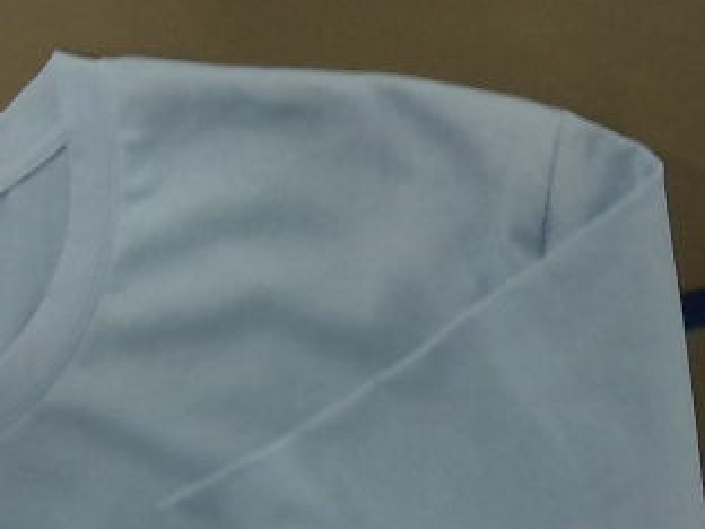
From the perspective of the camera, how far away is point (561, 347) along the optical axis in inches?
11.02

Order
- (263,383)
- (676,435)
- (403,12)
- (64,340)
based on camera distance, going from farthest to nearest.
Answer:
(64,340) > (263,383) > (403,12) > (676,435)

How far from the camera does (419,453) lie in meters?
0.300

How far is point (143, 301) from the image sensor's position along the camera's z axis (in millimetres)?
332

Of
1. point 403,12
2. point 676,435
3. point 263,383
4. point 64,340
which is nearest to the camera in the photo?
point 676,435

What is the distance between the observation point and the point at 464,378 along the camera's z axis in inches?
11.54

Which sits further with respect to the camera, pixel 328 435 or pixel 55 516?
pixel 55 516

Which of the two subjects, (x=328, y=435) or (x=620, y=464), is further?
(x=328, y=435)

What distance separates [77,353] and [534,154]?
6.39 inches

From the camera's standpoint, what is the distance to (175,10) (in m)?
0.322

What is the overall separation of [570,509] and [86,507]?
0.156 m

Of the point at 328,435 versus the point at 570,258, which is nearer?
the point at 570,258

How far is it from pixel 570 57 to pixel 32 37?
17.6 centimetres

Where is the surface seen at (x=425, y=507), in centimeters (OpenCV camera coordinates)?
(2.1, 6.9, 30.1)

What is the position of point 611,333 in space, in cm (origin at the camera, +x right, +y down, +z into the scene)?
(6.8, 1.8, 27.4)

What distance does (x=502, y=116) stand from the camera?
0.919 ft

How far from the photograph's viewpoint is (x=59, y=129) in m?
0.338

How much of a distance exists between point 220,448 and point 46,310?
0.247ft

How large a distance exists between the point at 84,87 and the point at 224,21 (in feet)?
0.172

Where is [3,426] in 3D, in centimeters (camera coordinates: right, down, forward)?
(-11.6, 5.3, 35.4)

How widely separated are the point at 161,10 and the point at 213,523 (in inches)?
6.28

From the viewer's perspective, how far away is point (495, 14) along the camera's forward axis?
28.5cm

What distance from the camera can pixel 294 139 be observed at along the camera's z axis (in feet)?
1.008
